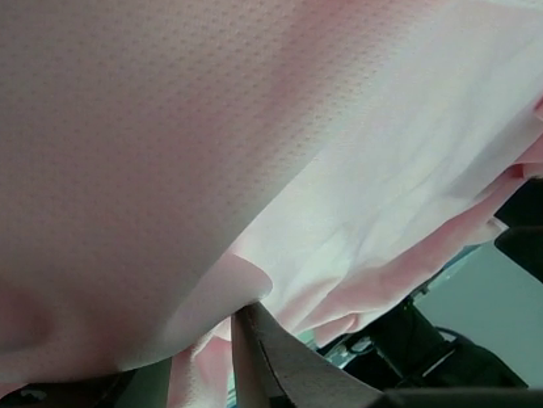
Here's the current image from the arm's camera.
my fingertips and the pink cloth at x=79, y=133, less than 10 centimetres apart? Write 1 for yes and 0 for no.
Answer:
1
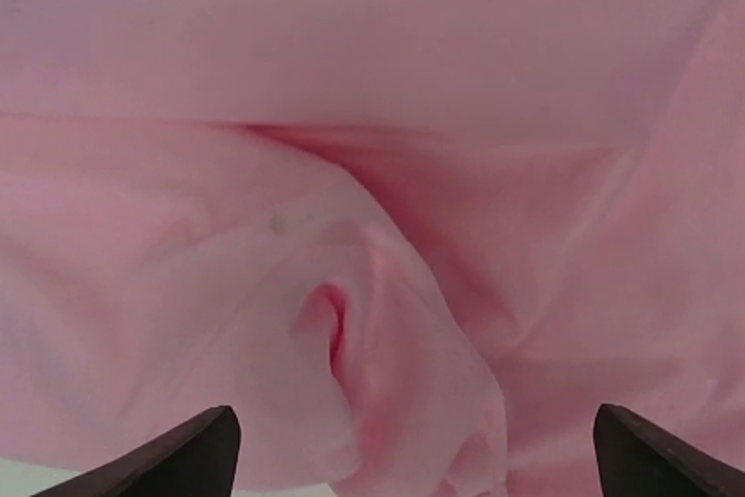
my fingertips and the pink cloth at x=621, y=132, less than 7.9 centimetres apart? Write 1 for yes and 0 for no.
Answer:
0
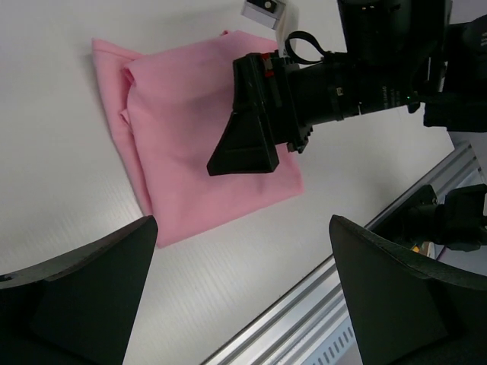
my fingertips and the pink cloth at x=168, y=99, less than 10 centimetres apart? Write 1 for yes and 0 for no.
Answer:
0
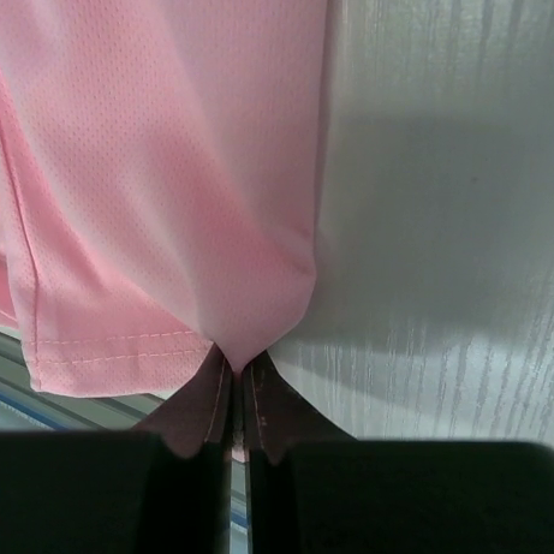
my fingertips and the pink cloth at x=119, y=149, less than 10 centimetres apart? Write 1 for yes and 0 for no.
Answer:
1
